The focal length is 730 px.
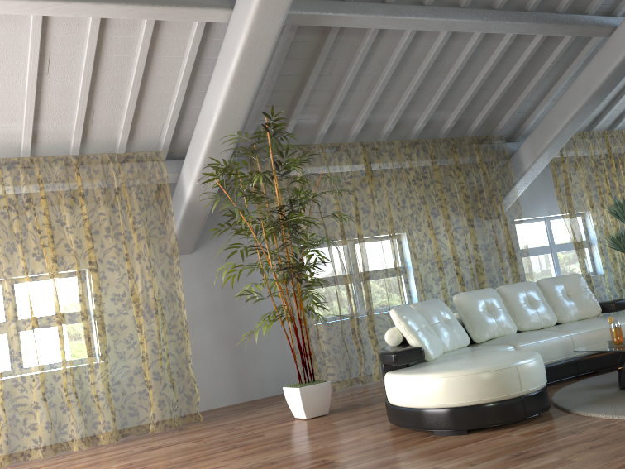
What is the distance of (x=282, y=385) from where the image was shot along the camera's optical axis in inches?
318

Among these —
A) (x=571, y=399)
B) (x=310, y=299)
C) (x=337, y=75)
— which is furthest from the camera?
(x=337, y=75)

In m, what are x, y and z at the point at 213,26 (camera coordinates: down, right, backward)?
(-1.74, -0.83, -6.08)

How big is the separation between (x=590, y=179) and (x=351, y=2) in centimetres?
1097

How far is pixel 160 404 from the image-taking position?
465 inches

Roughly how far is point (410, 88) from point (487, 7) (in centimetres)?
111

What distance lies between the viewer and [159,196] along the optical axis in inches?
500

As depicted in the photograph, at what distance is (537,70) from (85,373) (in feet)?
28.4

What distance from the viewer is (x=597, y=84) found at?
8.02 meters

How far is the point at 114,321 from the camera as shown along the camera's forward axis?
12.5 meters

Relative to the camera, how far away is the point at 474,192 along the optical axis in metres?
13.8

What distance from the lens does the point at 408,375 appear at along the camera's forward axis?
4.60 m

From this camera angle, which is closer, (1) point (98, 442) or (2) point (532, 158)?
(2) point (532, 158)

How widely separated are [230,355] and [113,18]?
3762 millimetres

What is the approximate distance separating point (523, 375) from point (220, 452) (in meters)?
2.10

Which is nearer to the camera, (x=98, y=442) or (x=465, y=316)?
(x=465, y=316)

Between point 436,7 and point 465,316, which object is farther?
point 436,7

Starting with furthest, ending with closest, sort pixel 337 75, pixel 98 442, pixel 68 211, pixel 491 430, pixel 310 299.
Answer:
pixel 68 211 → pixel 98 442 → pixel 337 75 → pixel 310 299 → pixel 491 430

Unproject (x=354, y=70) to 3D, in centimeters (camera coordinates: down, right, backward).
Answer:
(-159, 40, -711)

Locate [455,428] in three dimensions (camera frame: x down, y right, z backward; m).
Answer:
(1.13, 0.84, -4.35)

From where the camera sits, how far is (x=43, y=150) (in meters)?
6.56

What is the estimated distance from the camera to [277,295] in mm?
6034

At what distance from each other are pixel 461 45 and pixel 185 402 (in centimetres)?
762
